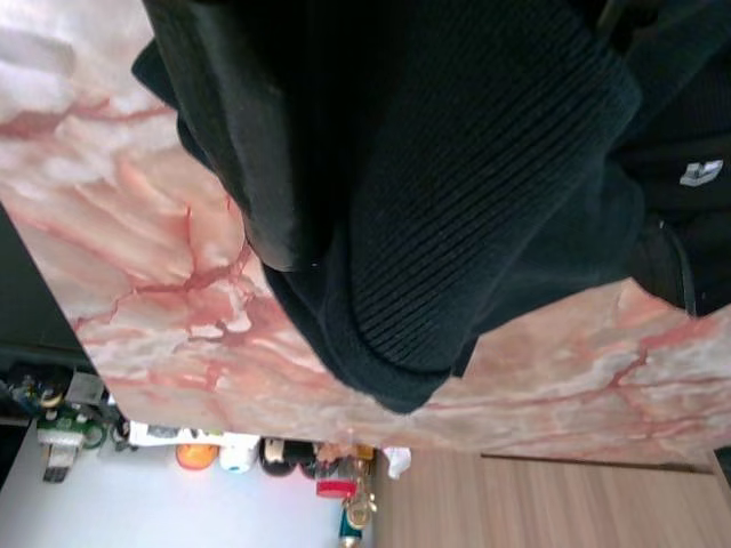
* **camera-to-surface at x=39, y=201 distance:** 248 mm
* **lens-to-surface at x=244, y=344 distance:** 412 mm
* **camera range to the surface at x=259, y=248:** 84 mm
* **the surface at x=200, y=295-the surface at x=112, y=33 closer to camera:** the surface at x=112, y=33
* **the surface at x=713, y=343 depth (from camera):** 456 mm
